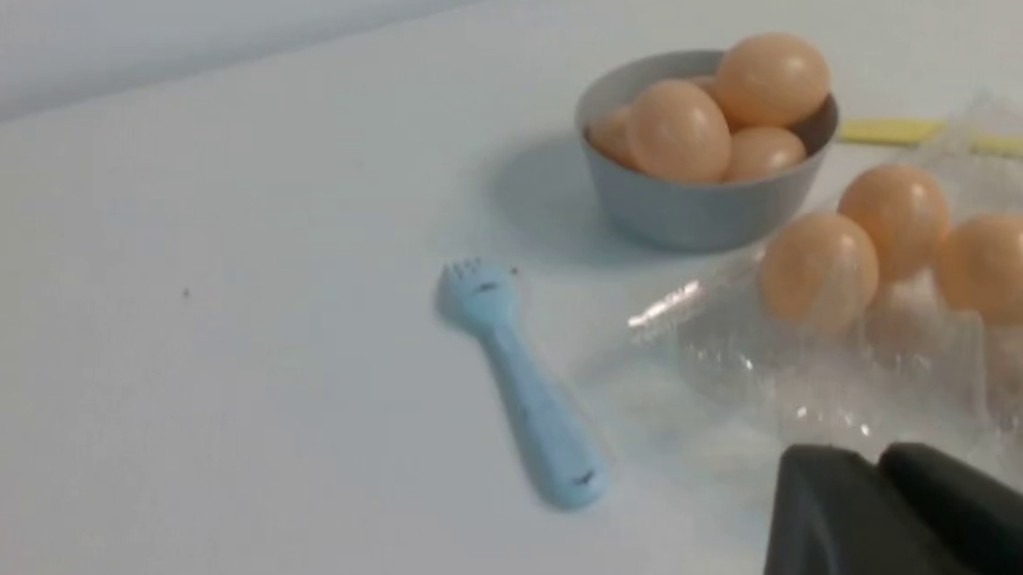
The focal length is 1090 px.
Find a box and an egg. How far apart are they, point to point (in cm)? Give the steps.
Box: at (739, 368), depth: about 44.2 cm
Egg: at (817, 269), depth: about 40.9 cm
Gap across the image: about 4.4 cm
Depth gap = 44.2 - 40.9 = 3.3 cm
Straight-line distance = sqrt(gap across the image^2 + depth gap^2) = sqrt(4.4^2 + 3.3^2) = 5.5 cm
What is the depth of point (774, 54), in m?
0.497
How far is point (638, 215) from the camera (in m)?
0.503
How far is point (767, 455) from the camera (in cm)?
41.0
